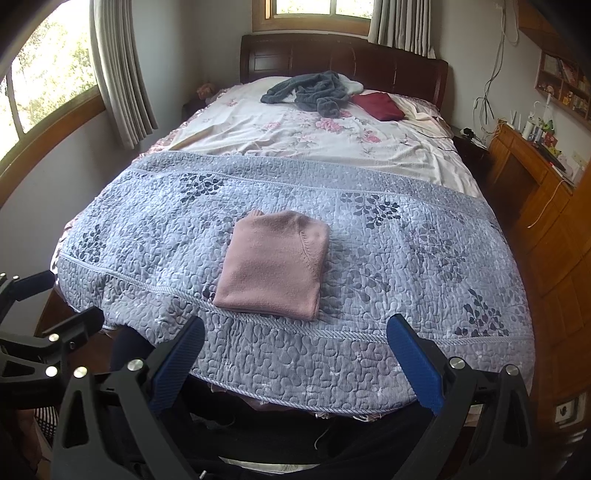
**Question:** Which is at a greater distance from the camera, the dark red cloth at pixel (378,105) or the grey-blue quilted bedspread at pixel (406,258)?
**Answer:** It would be the dark red cloth.

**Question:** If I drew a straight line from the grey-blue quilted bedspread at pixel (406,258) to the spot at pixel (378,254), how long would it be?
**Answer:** The distance is about 78 millimetres.

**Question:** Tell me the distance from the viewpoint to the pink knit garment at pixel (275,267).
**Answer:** The depth is 483 millimetres.

